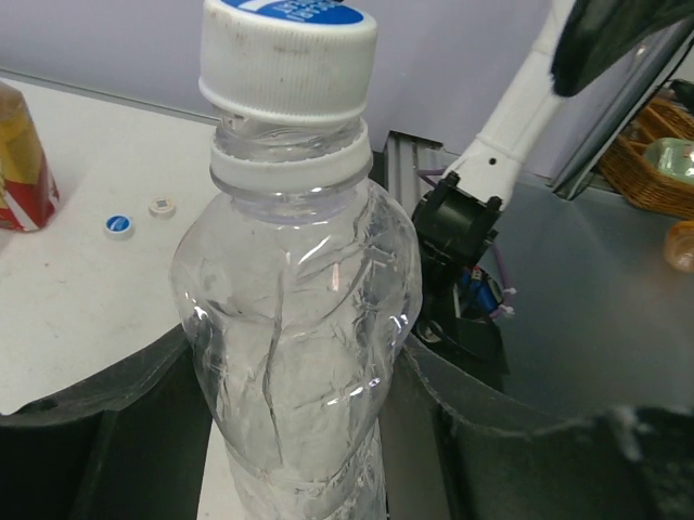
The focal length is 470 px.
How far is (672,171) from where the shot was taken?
0.79 metres

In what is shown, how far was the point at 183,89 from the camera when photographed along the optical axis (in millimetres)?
733

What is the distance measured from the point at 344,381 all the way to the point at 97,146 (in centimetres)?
62.9

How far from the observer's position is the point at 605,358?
22.90 inches

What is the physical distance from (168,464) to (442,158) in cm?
74.7

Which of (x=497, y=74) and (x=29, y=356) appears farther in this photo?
(x=497, y=74)

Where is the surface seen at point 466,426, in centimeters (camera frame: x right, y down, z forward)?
(1.6, 2.2, 6.4)

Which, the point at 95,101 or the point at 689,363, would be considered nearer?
the point at 689,363

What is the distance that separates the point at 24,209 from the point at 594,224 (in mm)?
783

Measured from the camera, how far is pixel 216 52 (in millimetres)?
71

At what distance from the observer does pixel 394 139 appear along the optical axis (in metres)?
0.78

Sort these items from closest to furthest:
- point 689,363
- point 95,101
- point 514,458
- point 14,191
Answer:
point 514,458
point 14,191
point 689,363
point 95,101

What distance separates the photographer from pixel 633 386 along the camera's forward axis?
0.56m

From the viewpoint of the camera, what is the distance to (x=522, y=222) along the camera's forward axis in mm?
719

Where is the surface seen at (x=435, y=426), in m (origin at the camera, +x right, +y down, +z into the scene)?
(0.014, 0.026, 0.073)

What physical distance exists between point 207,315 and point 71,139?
0.63m

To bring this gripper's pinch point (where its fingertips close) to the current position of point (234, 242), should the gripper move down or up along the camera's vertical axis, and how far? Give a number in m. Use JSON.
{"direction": "up", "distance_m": 0.022}

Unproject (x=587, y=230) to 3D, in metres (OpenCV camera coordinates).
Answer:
(0.368, -0.046, 0.748)

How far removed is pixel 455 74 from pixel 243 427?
2.308 feet

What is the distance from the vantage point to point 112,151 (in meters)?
0.60

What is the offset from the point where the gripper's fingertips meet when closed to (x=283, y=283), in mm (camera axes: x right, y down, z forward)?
(4, -14, -59)

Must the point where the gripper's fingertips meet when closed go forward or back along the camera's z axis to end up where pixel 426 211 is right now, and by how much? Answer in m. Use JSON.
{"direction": "forward", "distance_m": 0.324}

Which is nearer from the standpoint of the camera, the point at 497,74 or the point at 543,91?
the point at 543,91

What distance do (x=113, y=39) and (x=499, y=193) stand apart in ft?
2.00

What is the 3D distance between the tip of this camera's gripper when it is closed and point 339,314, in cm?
5.7

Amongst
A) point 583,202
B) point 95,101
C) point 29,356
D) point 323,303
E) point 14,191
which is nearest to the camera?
point 323,303

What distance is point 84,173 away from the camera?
56.5 centimetres
